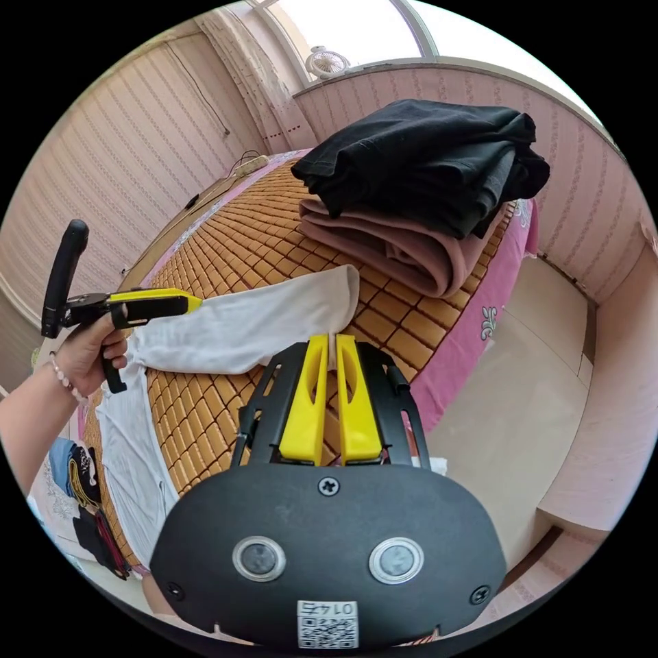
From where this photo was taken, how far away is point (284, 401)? 74 millimeters
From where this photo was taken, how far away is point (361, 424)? 66 millimeters
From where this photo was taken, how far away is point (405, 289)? 178 millimeters
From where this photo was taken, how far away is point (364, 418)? 68 millimeters
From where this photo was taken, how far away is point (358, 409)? 72 millimeters
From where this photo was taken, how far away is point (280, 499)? 40 millimeters
